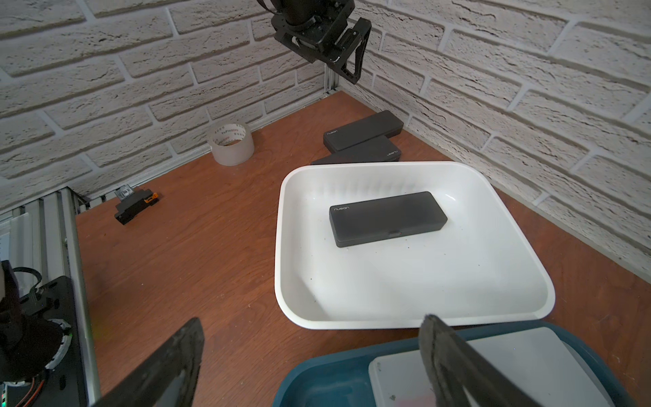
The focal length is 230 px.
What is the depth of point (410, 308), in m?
0.329
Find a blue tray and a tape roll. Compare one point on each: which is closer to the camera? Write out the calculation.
Blue tray: at (329, 380), depth ≈ 28.1 cm
Tape roll: at (231, 154), depth ≈ 50.2 cm
Depths: 28.1 < 50.2
Closer to the camera: blue tray
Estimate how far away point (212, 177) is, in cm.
49.7
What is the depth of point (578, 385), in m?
0.206
